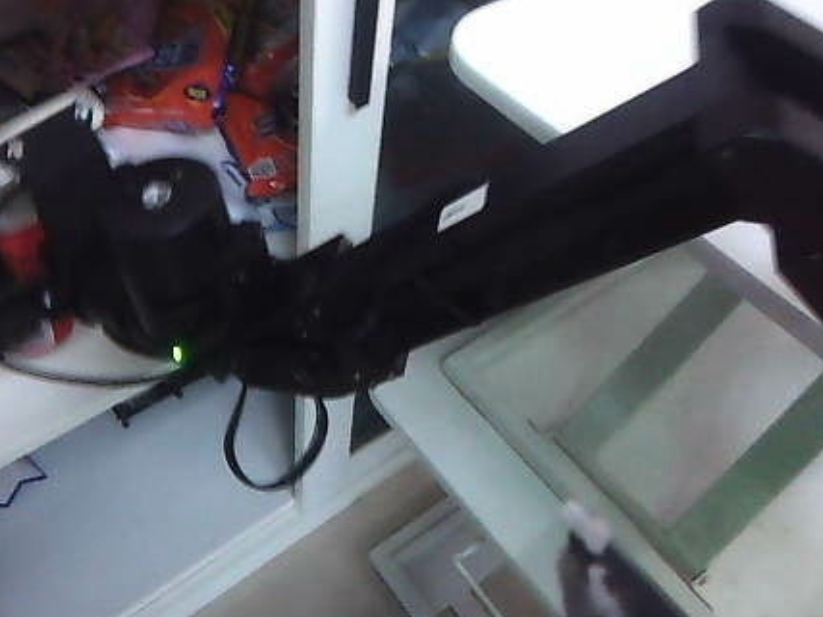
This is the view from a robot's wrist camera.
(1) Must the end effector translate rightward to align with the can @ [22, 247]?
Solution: nope
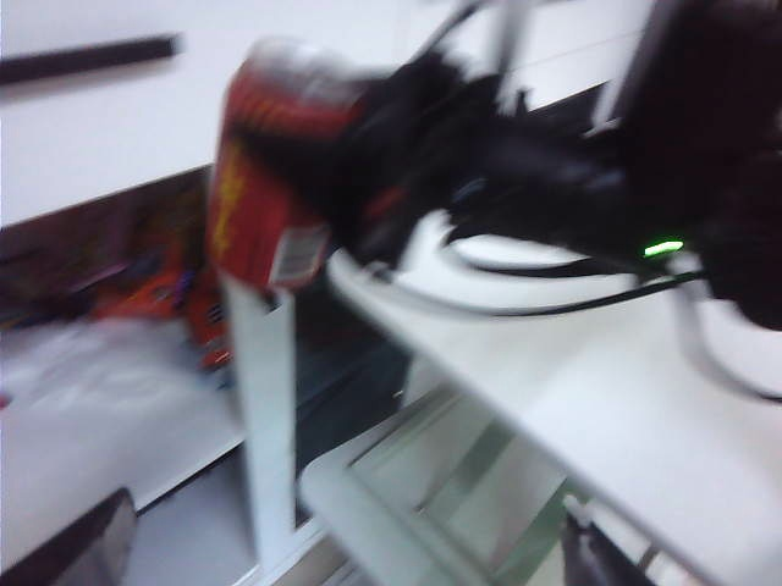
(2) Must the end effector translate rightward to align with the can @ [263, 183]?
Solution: nope
